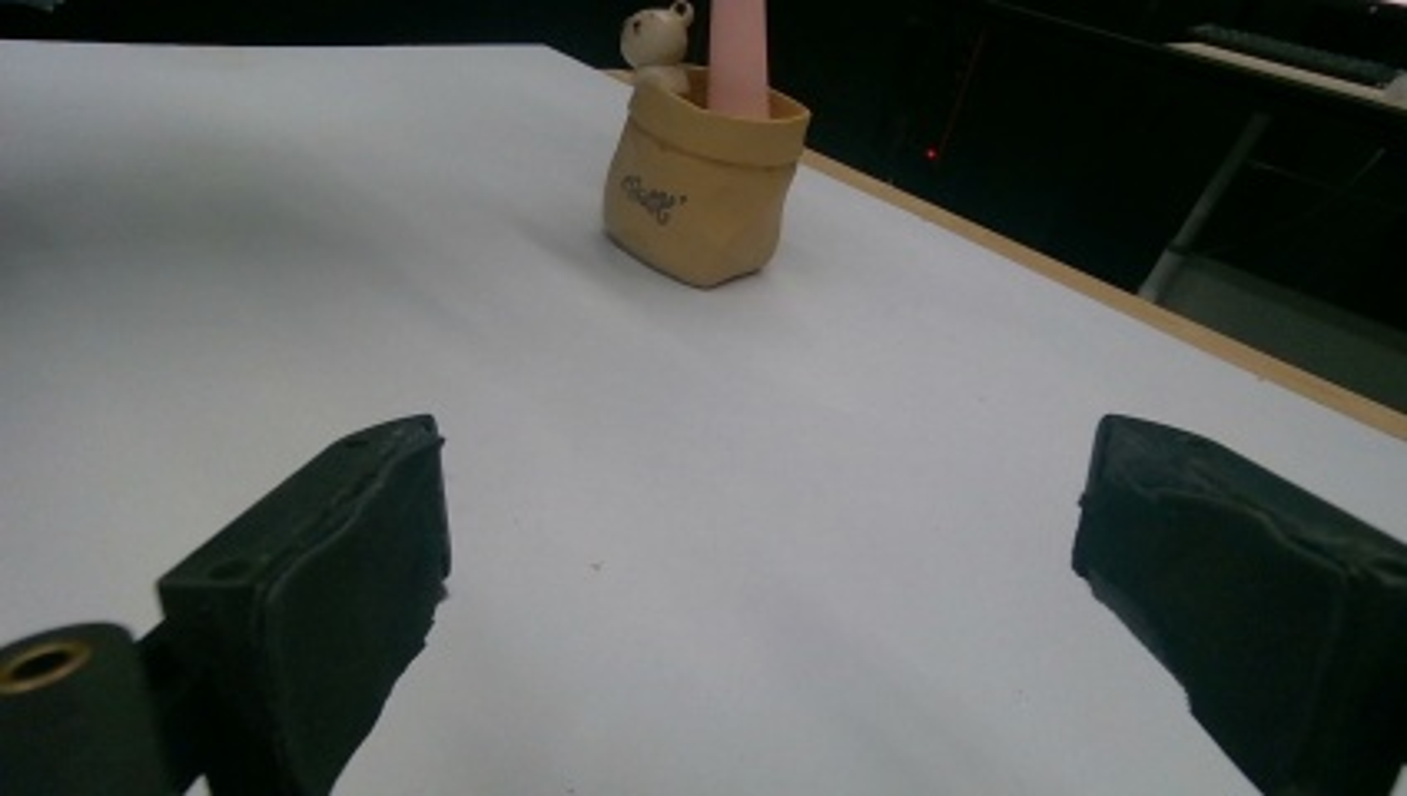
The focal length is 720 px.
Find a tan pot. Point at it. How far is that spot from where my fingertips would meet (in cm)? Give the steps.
Where the fingertips would meet: at (759, 439), depth ≈ 11.2 cm
Tan pot: at (701, 174), depth ≈ 29.6 cm
Forward = object depth - fingertip depth = 29.6 - 11.2 = 18.4 cm
Right of the fingertips ≈ -0.9 cm
Down from the fingertips ≈ -9.8 cm
Total distance = sqrt(forward^2 + right^2 + down^2) = sqrt(18.4^2 + (-0.9)^2 + (-9.8)^2) = 20.9 cm
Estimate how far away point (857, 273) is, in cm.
37.5
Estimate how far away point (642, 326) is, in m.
0.291
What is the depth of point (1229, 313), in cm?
146.7
